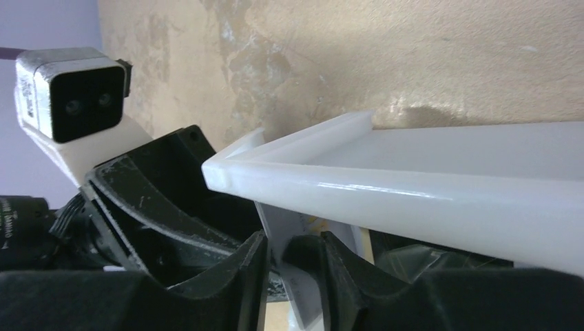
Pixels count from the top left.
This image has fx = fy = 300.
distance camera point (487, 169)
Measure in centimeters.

~8.2 centimetres.

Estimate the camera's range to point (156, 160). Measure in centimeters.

~18.4 centimetres.

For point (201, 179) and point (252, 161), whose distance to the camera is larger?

Point (201, 179).

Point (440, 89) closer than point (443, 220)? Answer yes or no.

No.

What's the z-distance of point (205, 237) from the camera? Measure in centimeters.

~15.2 centimetres.

